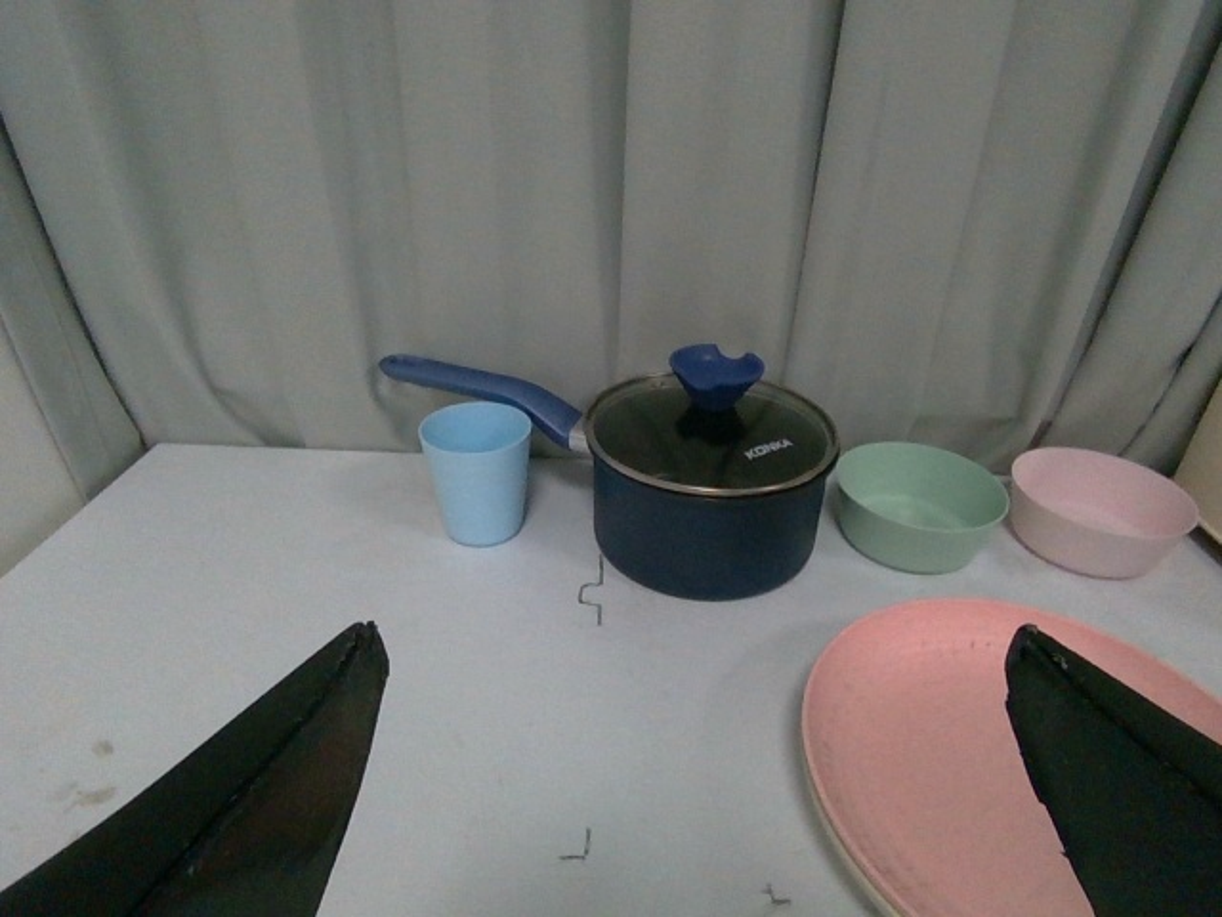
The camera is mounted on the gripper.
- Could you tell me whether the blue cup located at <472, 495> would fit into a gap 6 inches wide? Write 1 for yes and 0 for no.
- 1
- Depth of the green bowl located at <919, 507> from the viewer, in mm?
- 599 millimeters from the camera.
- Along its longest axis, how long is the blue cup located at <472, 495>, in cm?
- Somewhere around 10.4 centimeters.
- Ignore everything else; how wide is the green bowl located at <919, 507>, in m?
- 0.114 meters or so.
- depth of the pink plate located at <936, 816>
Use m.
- That's 0.359 meters.
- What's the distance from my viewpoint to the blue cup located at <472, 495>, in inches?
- Roughly 20.4 inches from the viewpoint.
